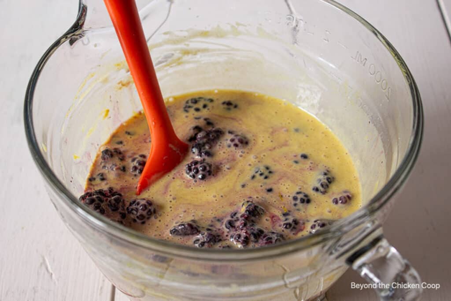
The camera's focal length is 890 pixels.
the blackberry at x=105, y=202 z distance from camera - 47 cm
